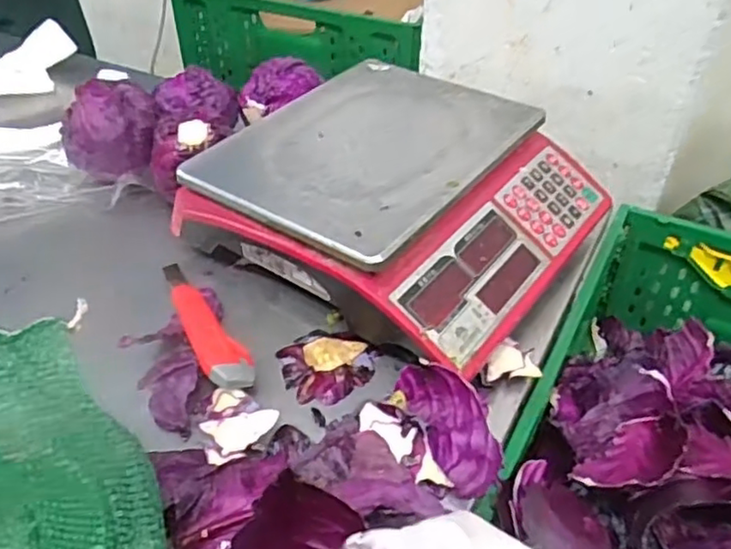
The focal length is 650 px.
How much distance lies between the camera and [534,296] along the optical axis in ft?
1.853

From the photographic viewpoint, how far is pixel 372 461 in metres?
0.445

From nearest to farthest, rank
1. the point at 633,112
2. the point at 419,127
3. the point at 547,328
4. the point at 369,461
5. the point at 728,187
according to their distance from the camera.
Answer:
the point at 369,461, the point at 547,328, the point at 419,127, the point at 633,112, the point at 728,187

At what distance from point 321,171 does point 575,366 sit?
31.1cm

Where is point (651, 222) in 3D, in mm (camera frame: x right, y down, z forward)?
(344, -62, 783)

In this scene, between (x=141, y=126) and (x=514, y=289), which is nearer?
(x=514, y=289)

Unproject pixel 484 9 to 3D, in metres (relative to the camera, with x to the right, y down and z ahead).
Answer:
(0.205, -0.458, 1.125)

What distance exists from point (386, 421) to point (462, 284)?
134 mm

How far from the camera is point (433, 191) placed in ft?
1.767

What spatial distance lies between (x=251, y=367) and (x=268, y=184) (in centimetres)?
16.6

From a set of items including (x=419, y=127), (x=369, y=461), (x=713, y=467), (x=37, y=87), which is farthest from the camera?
(x=37, y=87)

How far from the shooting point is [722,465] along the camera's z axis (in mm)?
496

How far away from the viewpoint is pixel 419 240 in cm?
52.1

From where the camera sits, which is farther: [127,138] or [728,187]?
[728,187]

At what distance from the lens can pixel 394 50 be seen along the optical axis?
127.6 centimetres

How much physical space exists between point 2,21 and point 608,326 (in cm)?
112.1

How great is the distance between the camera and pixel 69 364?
1.306ft

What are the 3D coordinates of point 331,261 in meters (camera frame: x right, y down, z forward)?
(-0.026, -0.010, 0.503)

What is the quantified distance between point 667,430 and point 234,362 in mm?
350

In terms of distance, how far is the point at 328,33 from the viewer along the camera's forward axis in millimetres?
1323

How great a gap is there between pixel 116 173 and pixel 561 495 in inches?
21.02

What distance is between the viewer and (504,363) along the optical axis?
0.527 metres

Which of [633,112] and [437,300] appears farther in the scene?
[633,112]
